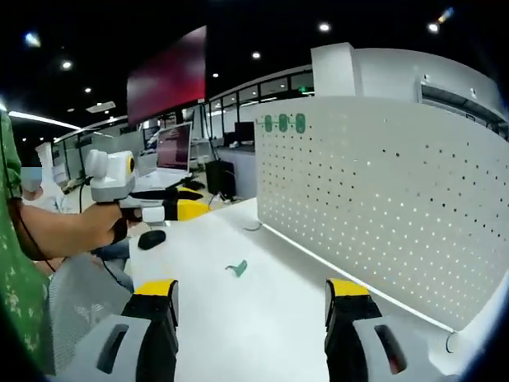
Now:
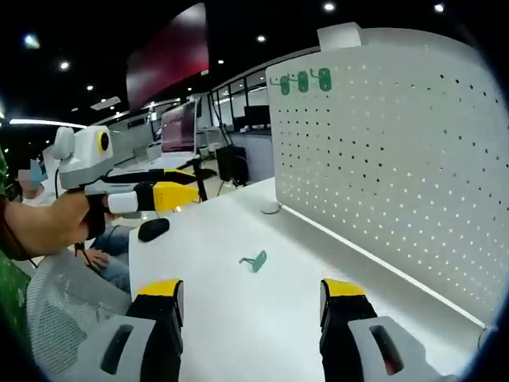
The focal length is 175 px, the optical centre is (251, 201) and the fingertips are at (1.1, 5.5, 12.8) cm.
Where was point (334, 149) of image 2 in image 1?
[309, 182]
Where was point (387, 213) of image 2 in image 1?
[355, 238]
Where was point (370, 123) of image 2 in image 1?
[340, 163]
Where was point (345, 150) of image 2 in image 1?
[319, 183]
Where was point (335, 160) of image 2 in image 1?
[310, 191]
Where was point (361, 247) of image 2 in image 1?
[333, 264]
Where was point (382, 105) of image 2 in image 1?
[351, 150]
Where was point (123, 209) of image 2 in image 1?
[153, 219]
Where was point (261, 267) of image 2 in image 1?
[242, 274]
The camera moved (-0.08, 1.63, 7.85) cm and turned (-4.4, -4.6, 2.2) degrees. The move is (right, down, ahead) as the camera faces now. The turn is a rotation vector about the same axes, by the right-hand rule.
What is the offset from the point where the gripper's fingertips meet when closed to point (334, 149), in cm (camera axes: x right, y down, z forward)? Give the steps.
Same point in image 1: (309, 182)
Lens distortion: too large to triangulate
Depth ≈ 27.6 cm
Right of the camera ≈ 14.9 cm
Down from the camera ≈ -9.3 cm
From the fingertips = (right, down, depth) − fingertips = (14.9, -9.3, 27.6) − (1.1, 5.5, 12.8) = (13.8, -14.8, 14.8) cm
Is that point where the fingertips would close? no
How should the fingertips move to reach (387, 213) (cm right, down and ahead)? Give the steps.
Same point in image 1: (355, 238)
Lens distortion: too large to triangulate
Depth ≈ 22.1 cm
Right of the camera ≈ 22.3 cm
Down from the camera ≈ 2.0 cm
From the fingertips = (right, down, depth) − fingertips = (22.3, 2.0, 22.1) − (1.1, 5.5, 12.8) = (21.2, -3.5, 9.3) cm
Is that point where the fingertips would close? no
